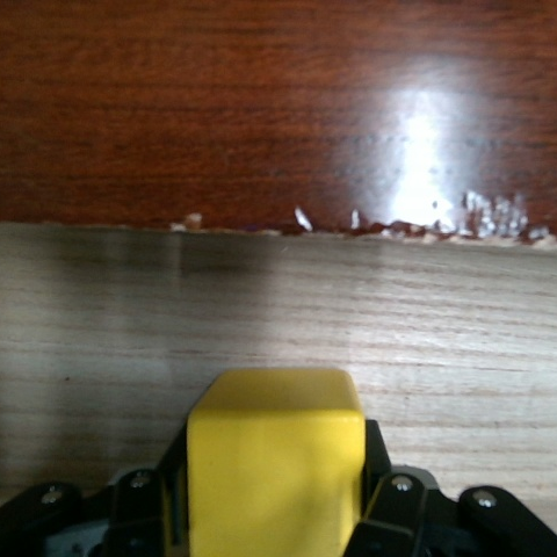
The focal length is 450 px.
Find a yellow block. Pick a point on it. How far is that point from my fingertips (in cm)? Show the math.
Where the fingertips would meet: pixel (285, 443), depth: about 16.4 cm
Yellow block: pixel (277, 441), depth: about 12.5 cm
Forward = object depth - fingertip depth = 12.5 - 16.4 = -3.9 cm
Right of the fingertips: about 0.0 cm
Down from the fingertips: about -1.5 cm
Straight-line distance = sqrt(forward^2 + right^2 + down^2) = sqrt((-3.9)^2 + 0.0^2 + (-1.5)^2) = 4.2 cm
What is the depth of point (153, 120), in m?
0.086
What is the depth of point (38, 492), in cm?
10.7
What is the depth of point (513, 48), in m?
0.090
